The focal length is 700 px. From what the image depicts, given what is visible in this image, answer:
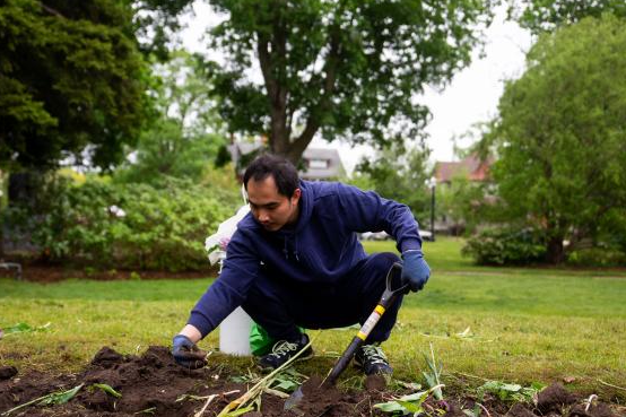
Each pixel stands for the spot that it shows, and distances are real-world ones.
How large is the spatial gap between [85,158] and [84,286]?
22.7ft

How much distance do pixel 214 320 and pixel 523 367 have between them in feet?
6.13

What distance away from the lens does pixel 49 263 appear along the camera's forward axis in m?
12.4

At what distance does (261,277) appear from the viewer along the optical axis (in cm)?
371

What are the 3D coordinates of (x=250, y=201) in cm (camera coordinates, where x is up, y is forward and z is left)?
(3, 332, 30)

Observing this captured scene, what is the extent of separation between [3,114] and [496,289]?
7.88 metres

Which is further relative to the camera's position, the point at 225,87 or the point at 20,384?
the point at 225,87

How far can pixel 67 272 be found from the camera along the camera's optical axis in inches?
455

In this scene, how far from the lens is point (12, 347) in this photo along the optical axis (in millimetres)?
4266

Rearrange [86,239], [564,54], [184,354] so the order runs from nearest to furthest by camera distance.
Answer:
1. [184,354]
2. [86,239]
3. [564,54]

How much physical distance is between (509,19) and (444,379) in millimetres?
26177

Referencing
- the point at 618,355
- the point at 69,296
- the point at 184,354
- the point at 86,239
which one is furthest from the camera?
the point at 86,239

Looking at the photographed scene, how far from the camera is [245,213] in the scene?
4.16 meters

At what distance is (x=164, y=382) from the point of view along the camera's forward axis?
3.17 m

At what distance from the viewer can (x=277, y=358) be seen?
377cm

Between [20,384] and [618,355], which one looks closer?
[20,384]

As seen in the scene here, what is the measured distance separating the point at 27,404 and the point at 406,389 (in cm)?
166

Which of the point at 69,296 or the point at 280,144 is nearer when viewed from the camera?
the point at 69,296

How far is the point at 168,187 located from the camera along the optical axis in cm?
1370

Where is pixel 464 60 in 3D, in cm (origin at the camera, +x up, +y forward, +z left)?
(421, 1996, -432)

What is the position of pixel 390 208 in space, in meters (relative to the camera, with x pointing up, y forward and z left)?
(0.00, 3.56, -0.39)

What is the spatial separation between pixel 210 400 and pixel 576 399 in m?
1.53

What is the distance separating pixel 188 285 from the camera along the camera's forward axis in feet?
35.1
